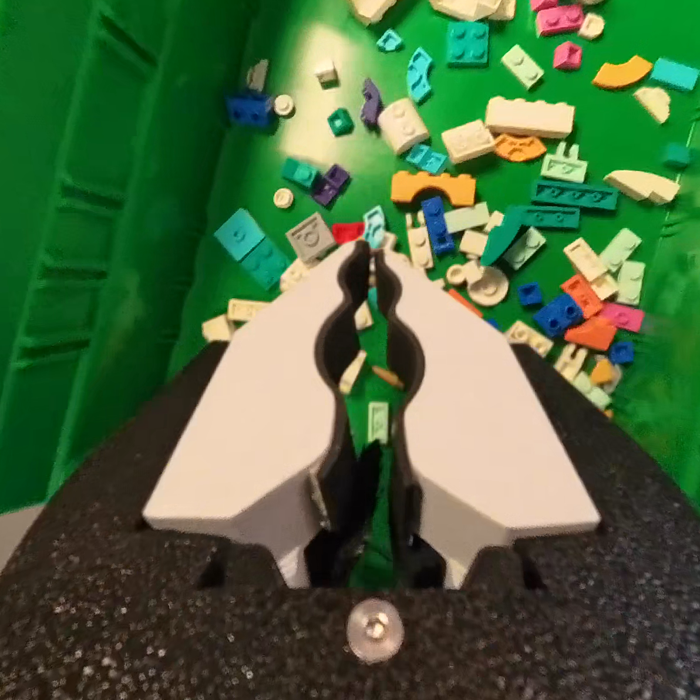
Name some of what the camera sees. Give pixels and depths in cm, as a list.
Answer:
- bin (100, 165): 14.0 cm

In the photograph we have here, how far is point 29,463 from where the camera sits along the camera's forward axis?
0.505ft

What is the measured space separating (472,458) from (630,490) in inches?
0.89

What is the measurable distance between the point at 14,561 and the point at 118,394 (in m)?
0.13

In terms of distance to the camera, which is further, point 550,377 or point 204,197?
point 204,197

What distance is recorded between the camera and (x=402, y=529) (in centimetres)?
18.7

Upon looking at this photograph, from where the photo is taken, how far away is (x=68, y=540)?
0.07m

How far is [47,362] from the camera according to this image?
0.15 metres

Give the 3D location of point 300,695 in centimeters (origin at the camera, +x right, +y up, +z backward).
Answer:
(-0.4, -3.2, -4.9)

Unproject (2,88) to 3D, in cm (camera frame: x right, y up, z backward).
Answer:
(-8.0, 6.1, -10.8)

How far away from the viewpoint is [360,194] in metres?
0.19

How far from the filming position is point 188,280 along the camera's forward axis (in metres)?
0.20

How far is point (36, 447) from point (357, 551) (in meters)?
0.12

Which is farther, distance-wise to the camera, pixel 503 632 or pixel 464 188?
pixel 464 188

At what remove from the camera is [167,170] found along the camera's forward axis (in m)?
0.17

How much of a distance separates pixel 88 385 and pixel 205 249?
71 millimetres

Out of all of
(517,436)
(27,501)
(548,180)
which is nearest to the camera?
(517,436)

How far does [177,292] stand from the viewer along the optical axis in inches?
7.78
